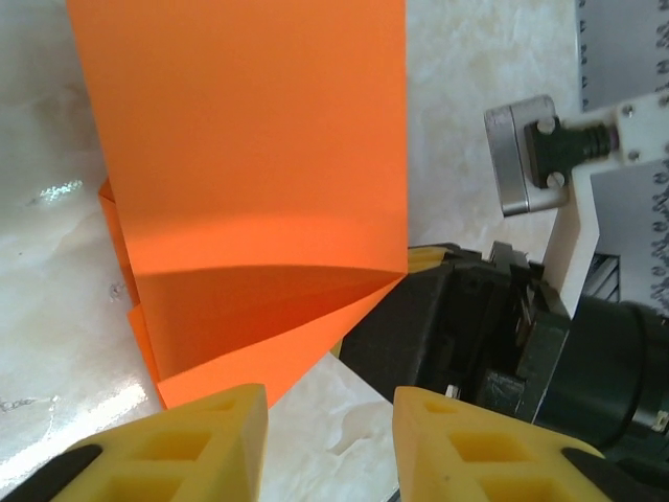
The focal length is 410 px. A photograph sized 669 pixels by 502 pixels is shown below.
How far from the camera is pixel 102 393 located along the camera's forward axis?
157 millimetres

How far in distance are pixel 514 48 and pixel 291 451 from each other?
32.5 centimetres

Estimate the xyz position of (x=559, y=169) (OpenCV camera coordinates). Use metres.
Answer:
(0.072, -0.026, 0.126)

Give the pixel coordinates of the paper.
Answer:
(252, 137)

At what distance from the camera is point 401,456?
8.5 centimetres

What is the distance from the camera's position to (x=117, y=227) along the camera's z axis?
0.15 metres

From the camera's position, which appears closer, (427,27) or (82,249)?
(82,249)

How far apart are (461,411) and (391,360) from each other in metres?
0.07

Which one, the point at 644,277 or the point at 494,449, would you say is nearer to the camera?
the point at 494,449

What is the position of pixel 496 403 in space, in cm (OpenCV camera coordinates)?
(5.0, 4.4, 12.2)

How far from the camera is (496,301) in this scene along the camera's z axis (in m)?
0.14

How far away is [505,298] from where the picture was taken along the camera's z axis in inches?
5.41

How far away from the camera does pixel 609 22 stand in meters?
0.43

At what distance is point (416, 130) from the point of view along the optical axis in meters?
0.25

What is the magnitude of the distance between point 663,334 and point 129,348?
0.19 meters

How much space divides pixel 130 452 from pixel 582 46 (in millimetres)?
564

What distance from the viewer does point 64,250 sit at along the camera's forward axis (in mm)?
144

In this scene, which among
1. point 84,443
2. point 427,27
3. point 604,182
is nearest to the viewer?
point 84,443
